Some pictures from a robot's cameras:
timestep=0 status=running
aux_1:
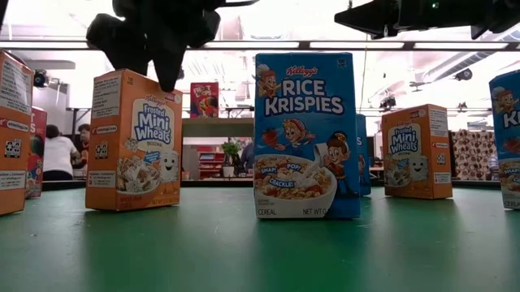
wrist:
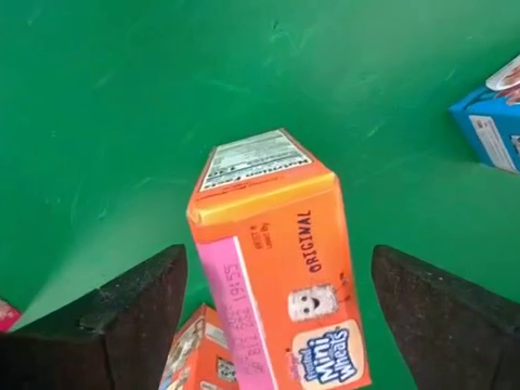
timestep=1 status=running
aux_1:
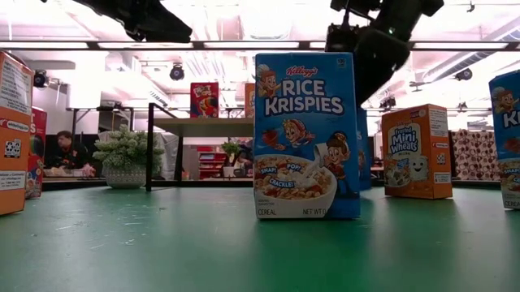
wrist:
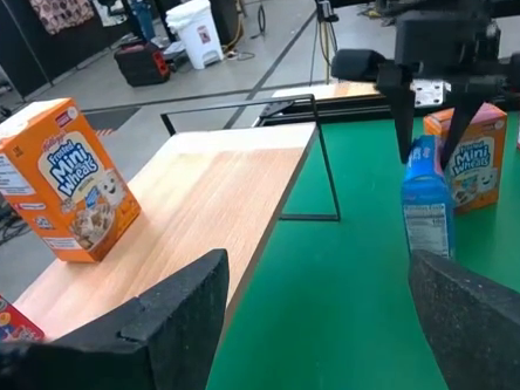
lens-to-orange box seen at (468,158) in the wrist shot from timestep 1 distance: 398 millimeters
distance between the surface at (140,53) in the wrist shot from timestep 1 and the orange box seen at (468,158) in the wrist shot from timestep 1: 4122 millimeters
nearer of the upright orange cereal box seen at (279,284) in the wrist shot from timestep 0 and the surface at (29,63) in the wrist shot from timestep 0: The upright orange cereal box seen at (279,284) in the wrist shot from timestep 0
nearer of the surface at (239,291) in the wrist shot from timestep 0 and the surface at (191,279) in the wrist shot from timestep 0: The surface at (239,291) in the wrist shot from timestep 0
